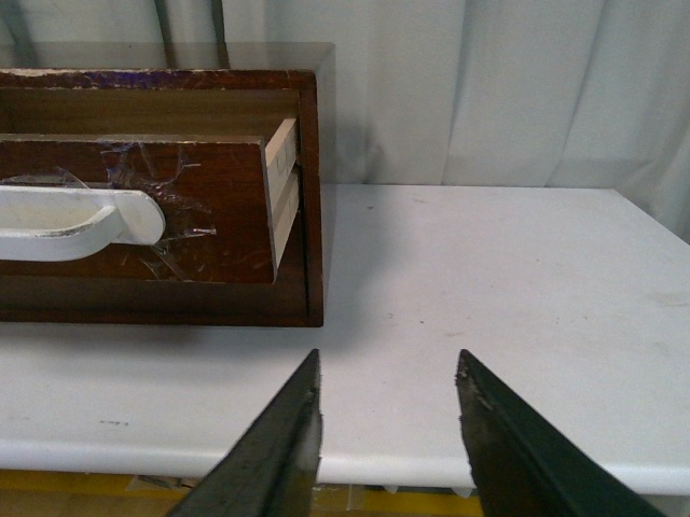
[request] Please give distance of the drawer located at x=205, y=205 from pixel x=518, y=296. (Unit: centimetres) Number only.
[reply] 33.8
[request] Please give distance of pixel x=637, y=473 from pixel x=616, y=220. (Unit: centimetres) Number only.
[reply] 40.6
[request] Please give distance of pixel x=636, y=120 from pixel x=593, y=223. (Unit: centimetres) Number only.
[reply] 16.8
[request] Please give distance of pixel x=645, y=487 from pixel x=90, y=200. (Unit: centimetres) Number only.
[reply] 36.8
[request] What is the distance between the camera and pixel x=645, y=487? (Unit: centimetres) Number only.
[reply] 27.4
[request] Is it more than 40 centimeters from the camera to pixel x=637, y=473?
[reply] No
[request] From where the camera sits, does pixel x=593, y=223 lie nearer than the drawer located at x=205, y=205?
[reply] No
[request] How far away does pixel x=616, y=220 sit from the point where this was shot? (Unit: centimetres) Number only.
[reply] 58.2
